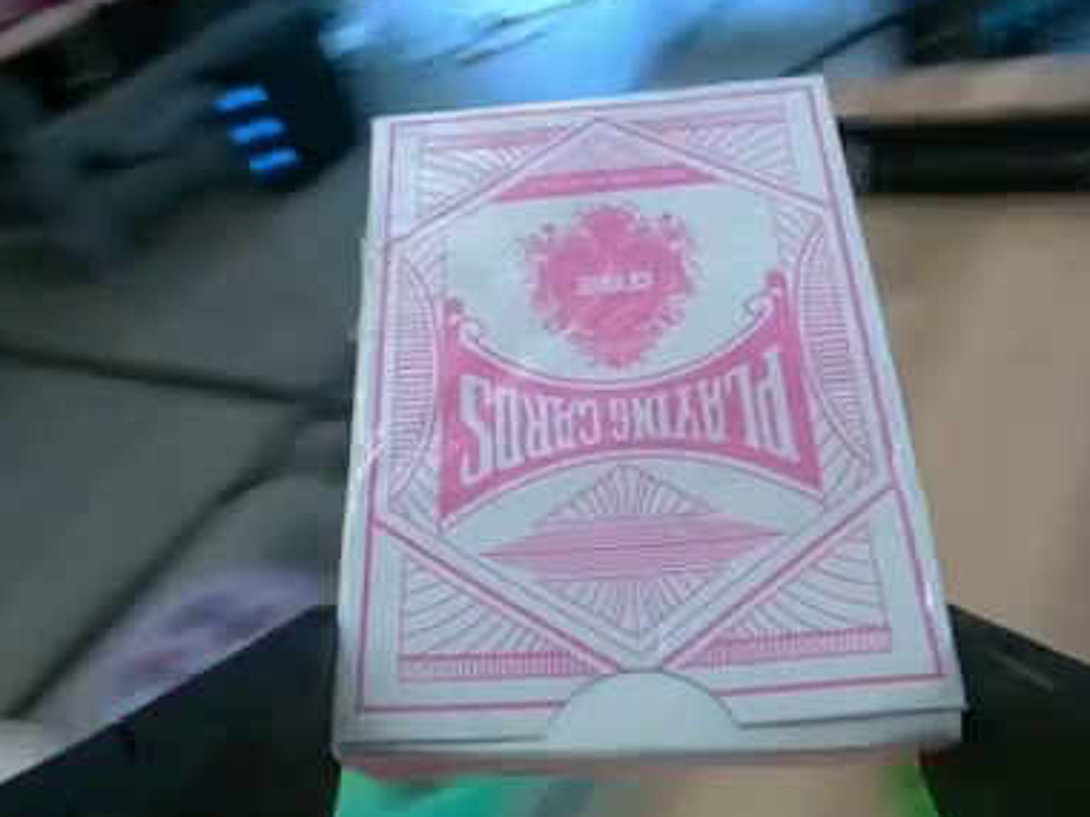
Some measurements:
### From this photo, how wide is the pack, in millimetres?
To grasp the pack, the gripper must open about 65 millimeters.

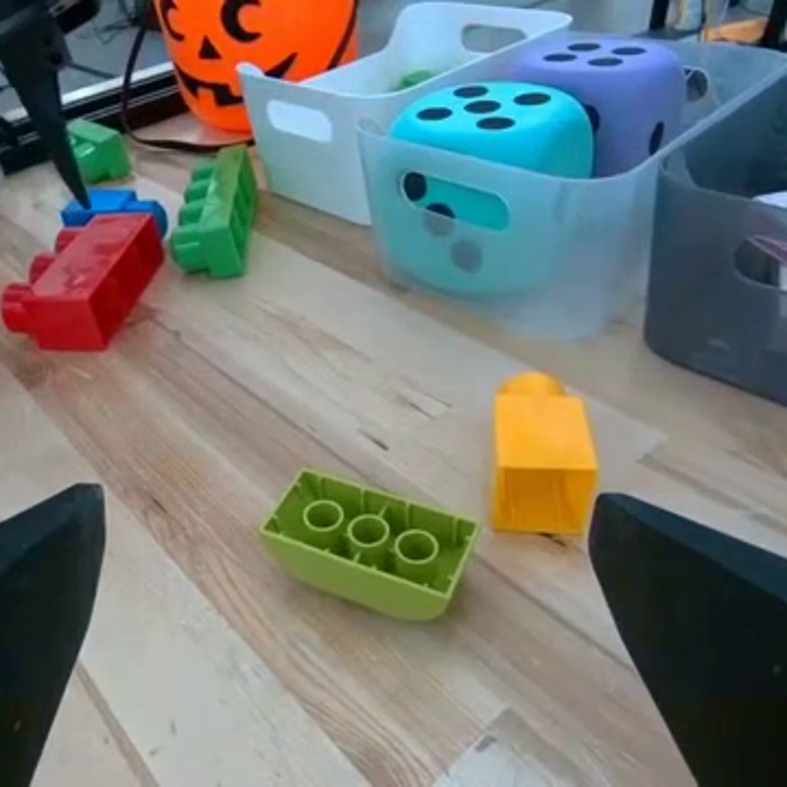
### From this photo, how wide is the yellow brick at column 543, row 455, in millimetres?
To grasp the yellow brick at column 543, row 455, the gripper must open about 33 millimeters.

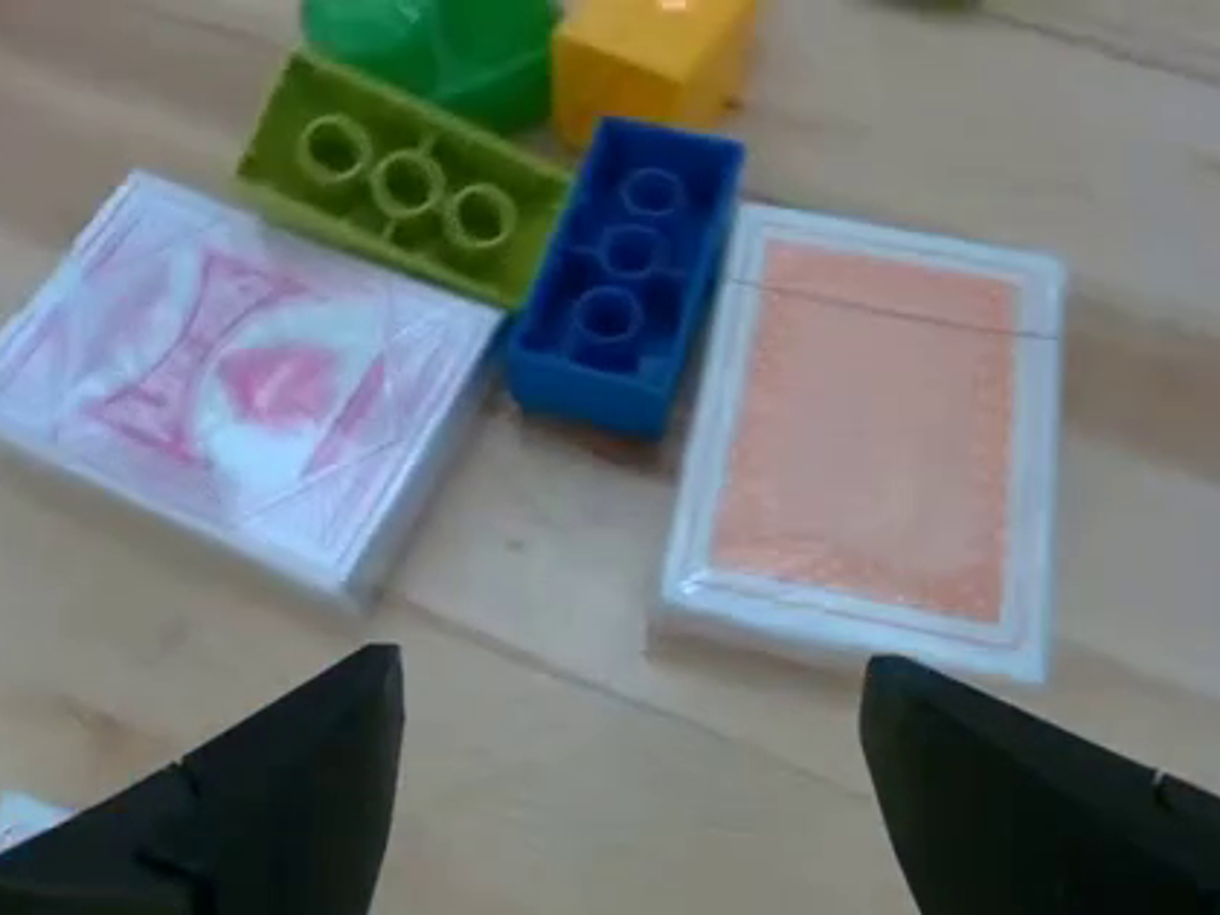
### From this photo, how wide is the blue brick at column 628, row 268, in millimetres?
To grasp the blue brick at column 628, row 268, the gripper must open about 34 millimeters.

